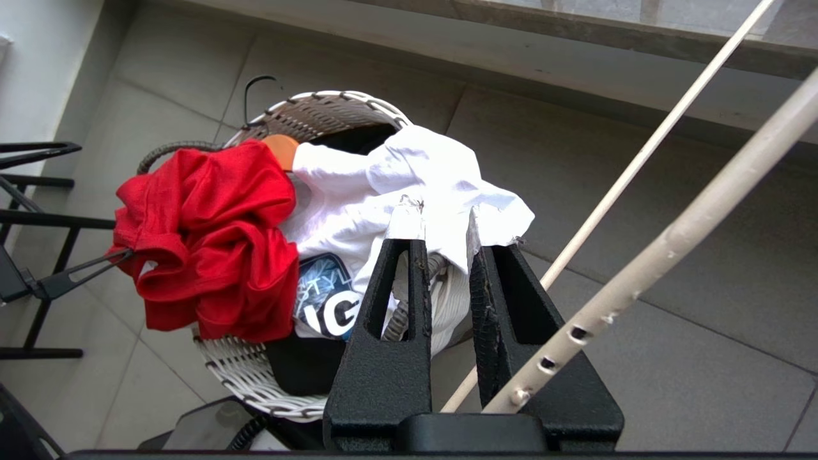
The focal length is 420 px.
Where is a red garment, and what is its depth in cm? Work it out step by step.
Position in the image: (206, 209)
Edge pixels: (199, 151), (208, 338)
Size in pixels = sqrt((208 - 199)^2 + (338 - 151)^2) = 187 px
Real size: about 19.5 cm
Distance = focal length * real size / size in pixels = 420 * 19.5 / 187 = 43.8 cm
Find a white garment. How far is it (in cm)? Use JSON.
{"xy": [422, 167], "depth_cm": 33.0}
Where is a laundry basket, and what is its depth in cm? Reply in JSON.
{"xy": [324, 112], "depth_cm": 47.8}
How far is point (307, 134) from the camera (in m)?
0.52
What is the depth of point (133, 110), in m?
1.24
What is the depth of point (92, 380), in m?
1.16
